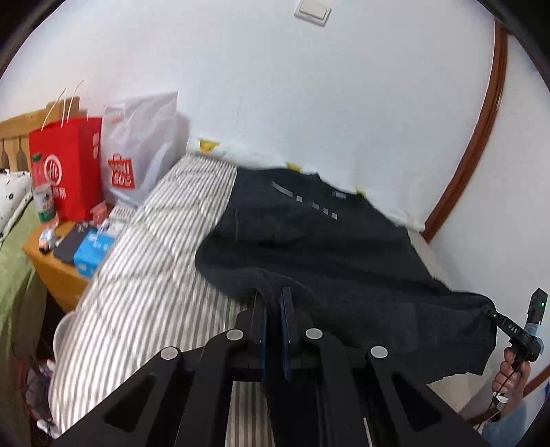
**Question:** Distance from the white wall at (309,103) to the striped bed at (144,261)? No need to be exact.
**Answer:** 21 in

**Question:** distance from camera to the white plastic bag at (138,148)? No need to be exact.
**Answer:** 16 in

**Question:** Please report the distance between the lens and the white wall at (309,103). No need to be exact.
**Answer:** 19 in

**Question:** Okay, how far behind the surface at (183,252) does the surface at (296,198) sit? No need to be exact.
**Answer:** 7 in

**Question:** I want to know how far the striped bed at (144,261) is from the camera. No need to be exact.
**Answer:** 9 in

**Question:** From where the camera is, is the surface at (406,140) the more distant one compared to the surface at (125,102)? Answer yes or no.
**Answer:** Yes

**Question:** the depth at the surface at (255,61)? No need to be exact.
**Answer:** 16 in

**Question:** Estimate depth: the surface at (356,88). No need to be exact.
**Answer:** 18 in

